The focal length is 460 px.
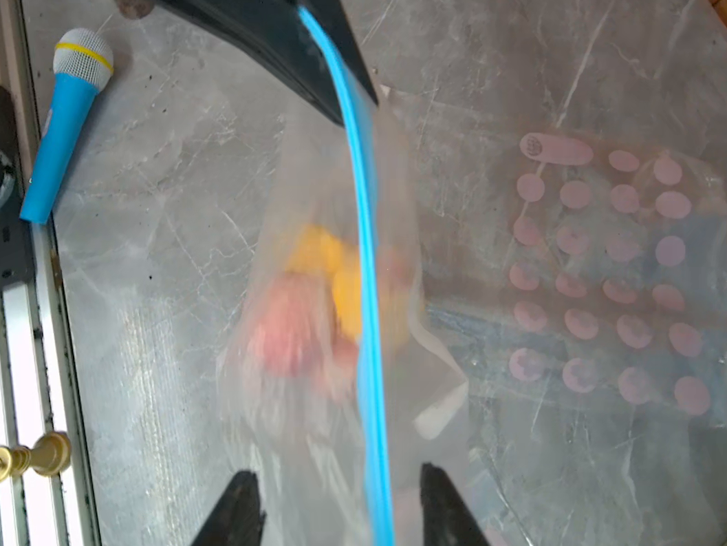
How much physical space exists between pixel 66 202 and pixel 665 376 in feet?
1.76

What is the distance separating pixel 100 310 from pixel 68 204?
0.10 meters

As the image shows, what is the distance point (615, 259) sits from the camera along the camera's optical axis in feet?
1.40

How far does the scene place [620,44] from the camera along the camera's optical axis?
483mm

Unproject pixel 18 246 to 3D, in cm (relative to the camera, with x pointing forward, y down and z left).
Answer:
(39.9, -2.3, 31.0)

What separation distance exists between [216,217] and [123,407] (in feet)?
0.56

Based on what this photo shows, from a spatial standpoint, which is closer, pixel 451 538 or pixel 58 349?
pixel 451 538

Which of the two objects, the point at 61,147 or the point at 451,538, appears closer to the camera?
the point at 451,538

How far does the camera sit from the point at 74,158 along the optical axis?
1.407 feet

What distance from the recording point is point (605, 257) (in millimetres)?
427

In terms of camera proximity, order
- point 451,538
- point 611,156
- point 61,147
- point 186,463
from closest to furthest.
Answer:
1. point 451,538
2. point 186,463
3. point 61,147
4. point 611,156

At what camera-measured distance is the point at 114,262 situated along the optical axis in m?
0.41

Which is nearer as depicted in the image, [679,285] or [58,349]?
[58,349]

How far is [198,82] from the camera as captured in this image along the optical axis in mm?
452

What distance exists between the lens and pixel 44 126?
0.44m

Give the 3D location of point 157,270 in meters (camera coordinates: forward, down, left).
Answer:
(0.410, -0.004, 0.188)

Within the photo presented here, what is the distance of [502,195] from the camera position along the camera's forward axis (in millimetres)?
440

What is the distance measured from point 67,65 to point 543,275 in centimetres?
47.2

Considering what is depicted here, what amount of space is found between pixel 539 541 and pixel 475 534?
14.05 inches

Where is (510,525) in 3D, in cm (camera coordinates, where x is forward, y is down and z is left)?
(38.3, 17.9, -11.2)

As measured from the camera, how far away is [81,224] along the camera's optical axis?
1.362ft

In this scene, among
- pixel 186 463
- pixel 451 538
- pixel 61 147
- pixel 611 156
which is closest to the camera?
pixel 451 538

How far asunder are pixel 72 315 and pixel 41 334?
3.3 centimetres
